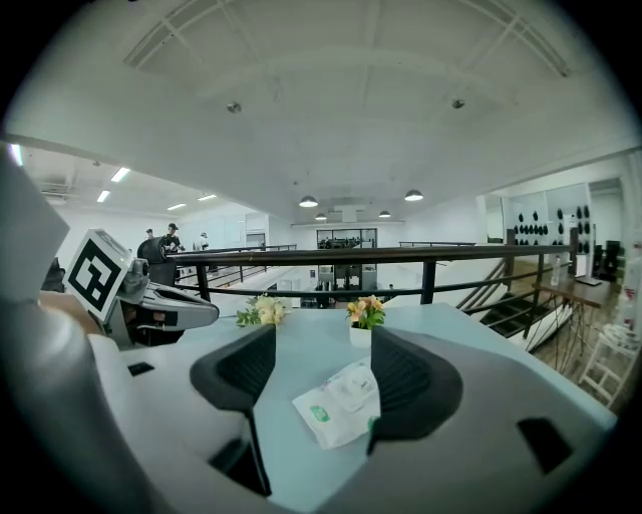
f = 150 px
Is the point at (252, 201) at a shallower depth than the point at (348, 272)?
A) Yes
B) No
A
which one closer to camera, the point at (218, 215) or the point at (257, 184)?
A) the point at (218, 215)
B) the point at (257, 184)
B
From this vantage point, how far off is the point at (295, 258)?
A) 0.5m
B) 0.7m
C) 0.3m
B
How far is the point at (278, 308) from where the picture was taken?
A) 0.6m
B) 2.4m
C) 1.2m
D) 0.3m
A
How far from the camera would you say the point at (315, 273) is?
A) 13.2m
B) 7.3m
B
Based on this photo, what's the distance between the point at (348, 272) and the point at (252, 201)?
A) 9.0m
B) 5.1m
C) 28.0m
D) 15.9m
B
